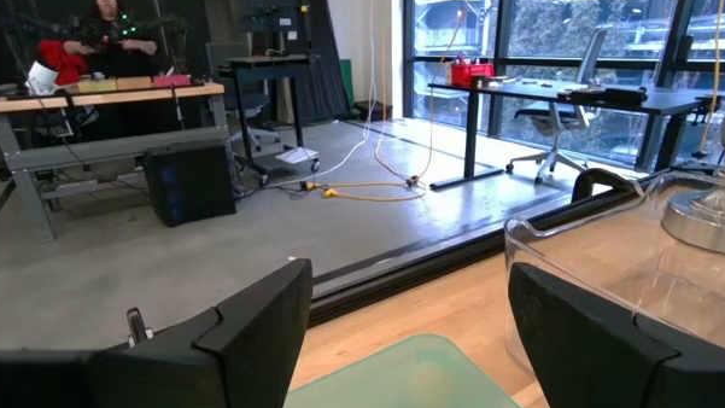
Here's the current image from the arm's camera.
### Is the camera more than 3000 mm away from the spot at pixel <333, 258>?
No

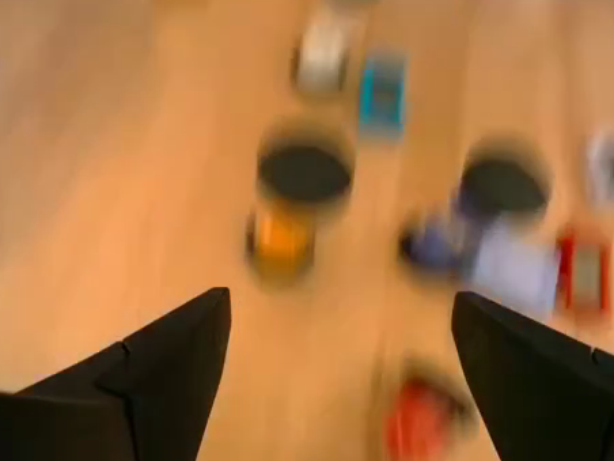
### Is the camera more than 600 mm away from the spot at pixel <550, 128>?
No

